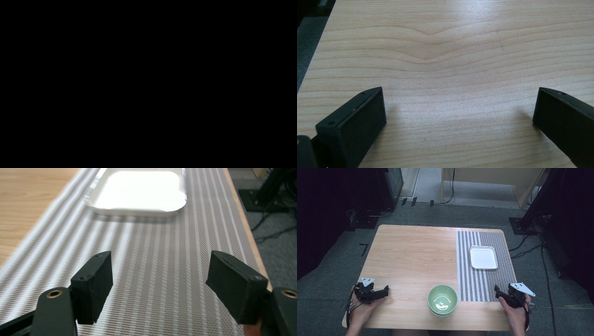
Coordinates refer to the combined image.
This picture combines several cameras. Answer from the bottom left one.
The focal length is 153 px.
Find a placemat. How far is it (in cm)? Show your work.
Pixel: (157, 238)
Opposite edges: (14, 252), (257, 252)
Size in pixels = 257 - 14 = 243 px
Real size ≈ 30.9 cm
Depth = focal length * real size / size in pixels = 153 * 30.9 / 243 = 19.5 cm
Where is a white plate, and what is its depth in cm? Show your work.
Pixel: (138, 190)
Opposite edges: (89, 192), (185, 192)
Size in pixels = 185 - 89 = 96 px
Real size ≈ 15.5 cm
Depth = focal length * real size / size in pixels = 153 * 15.5 / 96 = 24.7 cm
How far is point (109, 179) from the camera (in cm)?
29.7
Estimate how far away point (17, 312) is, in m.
0.15
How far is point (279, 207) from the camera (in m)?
1.18
